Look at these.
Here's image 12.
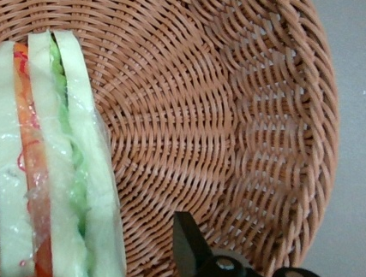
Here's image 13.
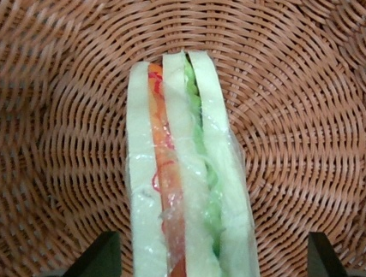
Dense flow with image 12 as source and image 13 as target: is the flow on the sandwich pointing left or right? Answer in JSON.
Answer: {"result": "right"}
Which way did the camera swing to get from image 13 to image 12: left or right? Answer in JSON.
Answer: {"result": "right"}
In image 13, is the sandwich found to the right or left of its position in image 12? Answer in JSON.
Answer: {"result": "right"}
